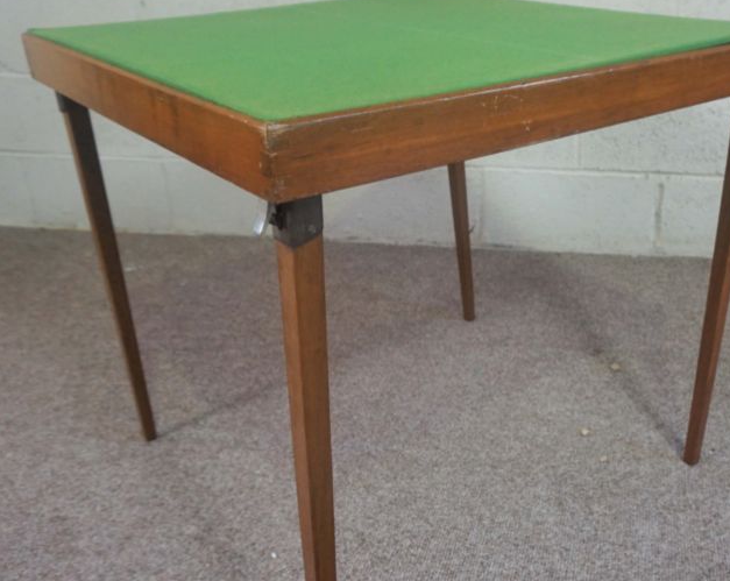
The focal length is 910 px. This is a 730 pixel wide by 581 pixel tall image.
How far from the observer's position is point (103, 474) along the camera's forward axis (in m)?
1.07

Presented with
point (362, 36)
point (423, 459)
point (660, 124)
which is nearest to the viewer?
point (362, 36)

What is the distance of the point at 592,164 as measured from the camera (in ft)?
5.18

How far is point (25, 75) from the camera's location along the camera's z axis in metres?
1.79

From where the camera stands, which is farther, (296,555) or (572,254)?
(572,254)

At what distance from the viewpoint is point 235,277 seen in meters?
1.60

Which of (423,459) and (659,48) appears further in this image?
(423,459)

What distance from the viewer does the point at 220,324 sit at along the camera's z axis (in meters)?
1.43

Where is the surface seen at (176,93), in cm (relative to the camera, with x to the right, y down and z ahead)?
(-13, -14, 65)

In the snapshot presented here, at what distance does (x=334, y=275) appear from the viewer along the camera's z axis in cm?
159

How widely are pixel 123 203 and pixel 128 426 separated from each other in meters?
0.79

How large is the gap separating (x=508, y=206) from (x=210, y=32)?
872mm

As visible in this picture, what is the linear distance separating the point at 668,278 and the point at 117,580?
3.33 ft

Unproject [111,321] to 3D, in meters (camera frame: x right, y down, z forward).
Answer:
(-0.41, 0.05, 1.46)

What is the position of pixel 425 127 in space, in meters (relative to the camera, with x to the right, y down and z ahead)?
(0.04, -0.11, 0.60)

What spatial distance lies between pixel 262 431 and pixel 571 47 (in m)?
0.62

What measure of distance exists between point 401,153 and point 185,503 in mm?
572

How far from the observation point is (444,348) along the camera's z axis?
1.31m

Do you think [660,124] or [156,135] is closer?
[156,135]

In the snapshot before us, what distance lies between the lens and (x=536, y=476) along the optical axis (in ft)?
3.33

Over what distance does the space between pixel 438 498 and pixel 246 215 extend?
0.93m

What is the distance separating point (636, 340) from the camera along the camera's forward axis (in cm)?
130

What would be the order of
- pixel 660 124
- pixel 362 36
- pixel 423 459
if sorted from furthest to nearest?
pixel 660 124 → pixel 423 459 → pixel 362 36
